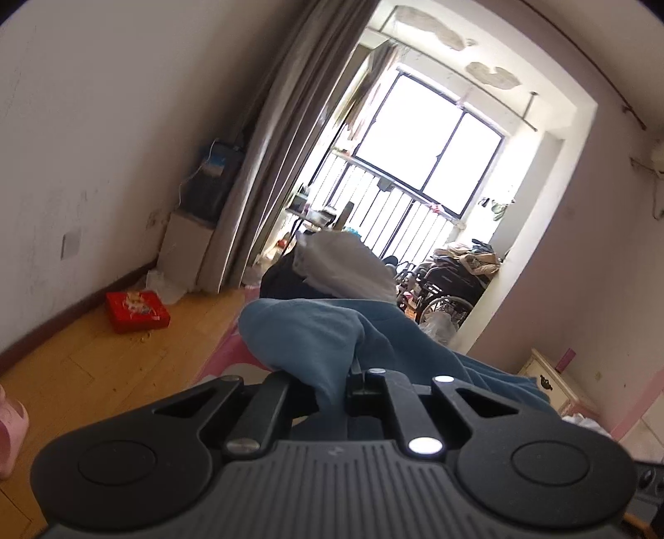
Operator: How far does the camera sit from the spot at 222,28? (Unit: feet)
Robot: roughly 2.6 ft
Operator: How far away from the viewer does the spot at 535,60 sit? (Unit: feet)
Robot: roughly 4.8 ft
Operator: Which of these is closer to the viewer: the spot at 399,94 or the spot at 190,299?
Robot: the spot at 190,299
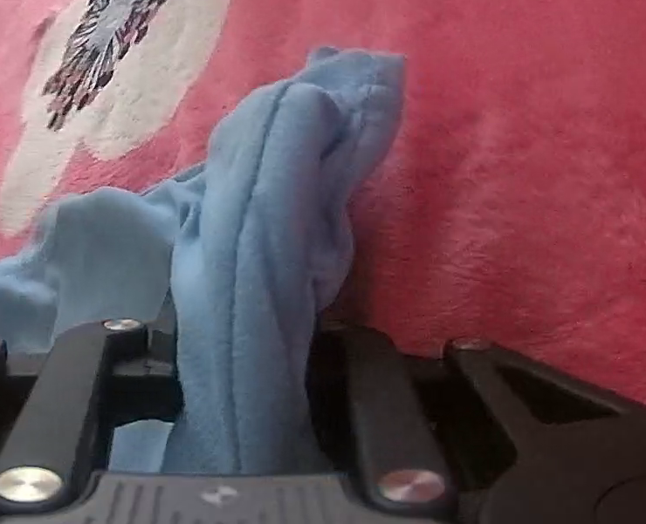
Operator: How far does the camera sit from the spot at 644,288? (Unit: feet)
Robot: roughly 0.4 ft
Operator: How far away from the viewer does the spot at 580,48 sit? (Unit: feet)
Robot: roughly 0.4 ft
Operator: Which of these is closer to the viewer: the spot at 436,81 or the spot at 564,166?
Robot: the spot at 564,166
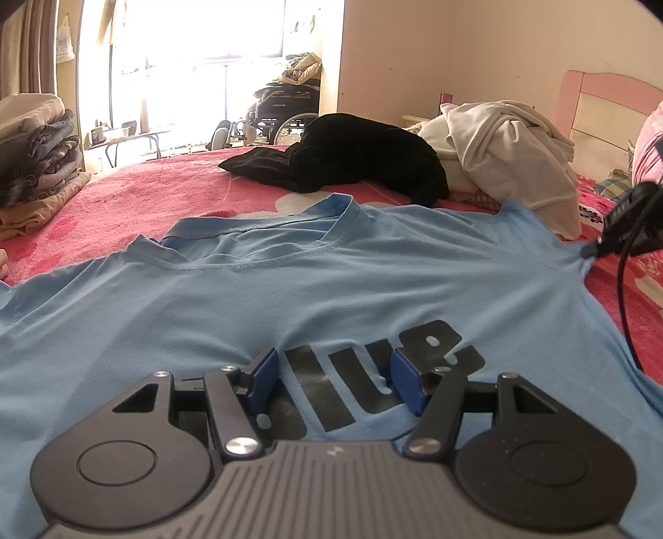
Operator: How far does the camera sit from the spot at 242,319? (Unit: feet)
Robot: roughly 0.6 ft
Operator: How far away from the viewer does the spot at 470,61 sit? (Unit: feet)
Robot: roughly 4.4 ft
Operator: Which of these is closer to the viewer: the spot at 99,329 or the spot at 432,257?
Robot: the spot at 99,329
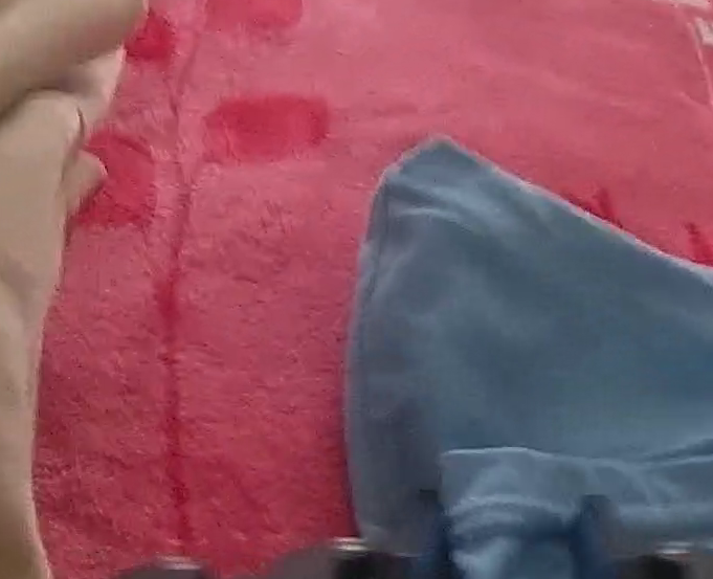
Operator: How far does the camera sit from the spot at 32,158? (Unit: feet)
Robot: roughly 0.5 ft
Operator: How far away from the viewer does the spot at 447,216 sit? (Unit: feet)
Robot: roughly 0.6 ft
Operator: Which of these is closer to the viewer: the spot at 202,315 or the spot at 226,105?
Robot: the spot at 202,315
